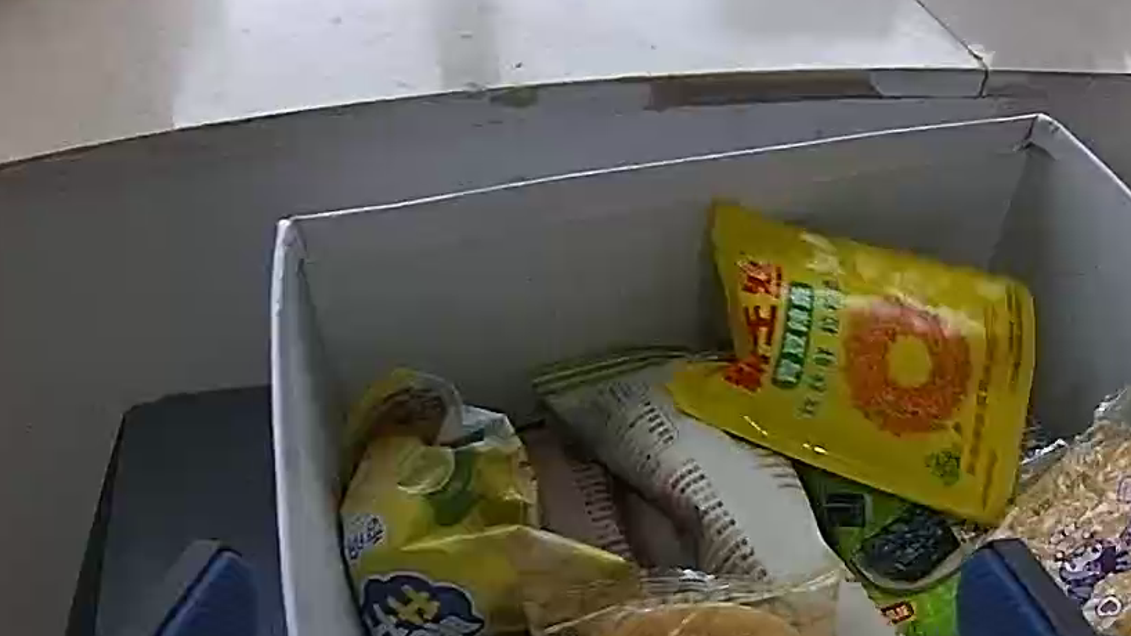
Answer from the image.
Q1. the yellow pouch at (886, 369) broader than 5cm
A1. yes

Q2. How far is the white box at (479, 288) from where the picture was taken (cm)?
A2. The depth is 27.7cm.

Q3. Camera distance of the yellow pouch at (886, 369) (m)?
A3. It's about 0.269m away.

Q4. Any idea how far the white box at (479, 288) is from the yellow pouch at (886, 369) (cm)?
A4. 13.7cm or so.

